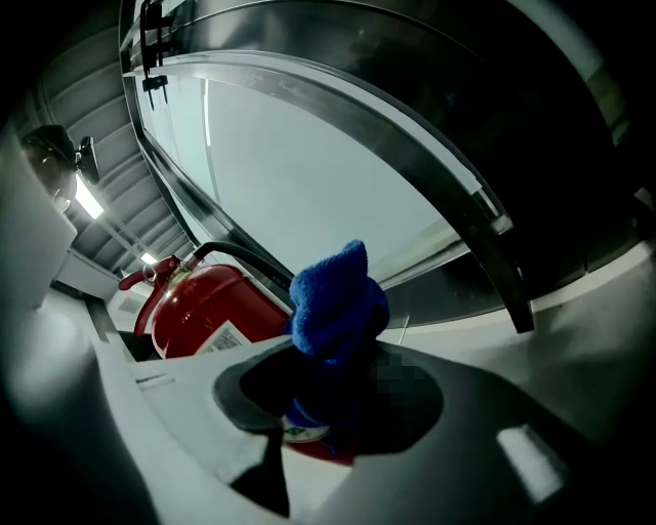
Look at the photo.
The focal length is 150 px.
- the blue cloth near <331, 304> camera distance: 78 millimetres.
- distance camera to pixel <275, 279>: 154 millimetres.
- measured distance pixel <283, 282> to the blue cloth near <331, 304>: 89 millimetres.
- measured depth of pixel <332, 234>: 350 millimetres.
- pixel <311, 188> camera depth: 289 millimetres.
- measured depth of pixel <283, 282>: 153 millimetres.
